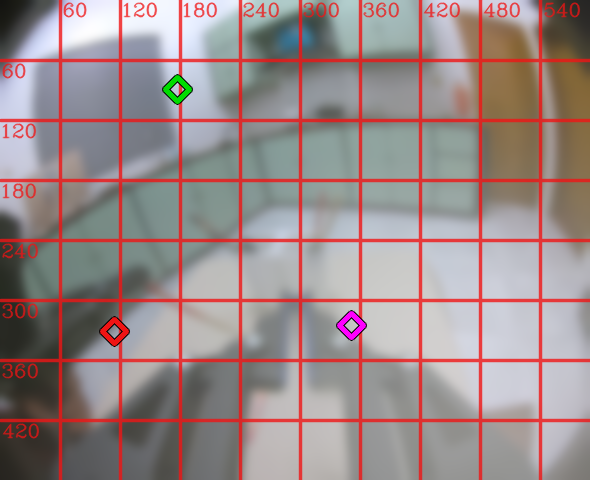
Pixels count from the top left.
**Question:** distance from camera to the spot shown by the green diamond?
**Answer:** 1.75 m

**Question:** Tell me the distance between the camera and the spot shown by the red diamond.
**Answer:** 1.07 m

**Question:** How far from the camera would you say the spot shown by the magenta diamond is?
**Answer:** 0.34 m

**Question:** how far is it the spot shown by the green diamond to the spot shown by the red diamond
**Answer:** 2.31 m

